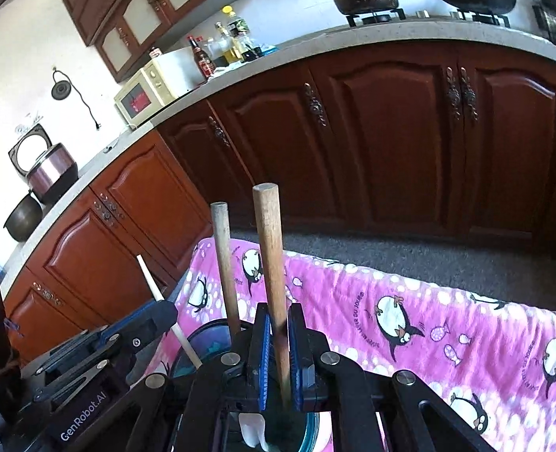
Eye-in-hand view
Query: distance from camera to the point at <243, 300>?
[A] 305 mm [B] 482 mm
Result: A
Query: The point at <94, 159> is how far from the camera?
[A] 1081 mm [B] 2334 mm
Result: A
Query: What is the direct line distance between the point at <243, 300> and the point at <372, 256>?
[A] 2538 mm [B] 1370 mm [C] 740 mm [D] 4699 mm
Result: C
Query: Of the point at <81, 186> and the point at <131, 106>, which one is farther from the camera?
[A] the point at <131, 106> [B] the point at <81, 186>
Result: A
Query: What is the true 3D distance from the point at <427, 347> to the point at <131, 106>?
[A] 4434 mm [B] 1646 mm [C] 2702 mm [D] 7276 mm
Result: B
Query: Which lies at a shorter distance from the camera: the point at <427, 347> or the point at <202, 202>?
[A] the point at <202, 202> [B] the point at <427, 347>
Result: B
Query: the depth at the point at <372, 256>?
[A] 596 mm [B] 913 mm
Result: B
Query: Work out how far the point at <94, 159> is from the point at <81, 186>.
[A] 297 mm [B] 898 mm [C] 1559 mm [D] 517 mm
Result: D
